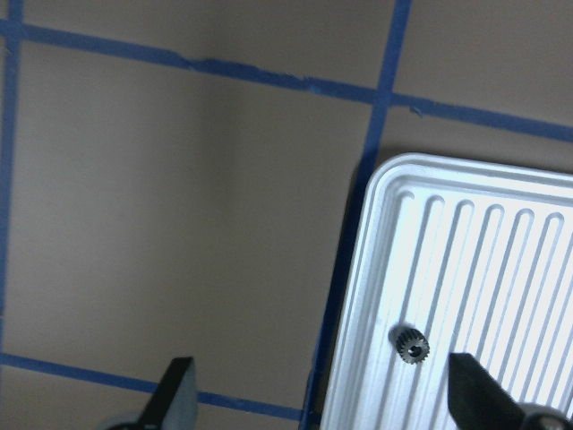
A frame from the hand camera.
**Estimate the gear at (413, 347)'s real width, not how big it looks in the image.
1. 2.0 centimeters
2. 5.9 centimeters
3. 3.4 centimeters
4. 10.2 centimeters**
1. 2.0 centimeters

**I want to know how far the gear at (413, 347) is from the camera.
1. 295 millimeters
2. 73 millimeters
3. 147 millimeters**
1. 295 millimeters

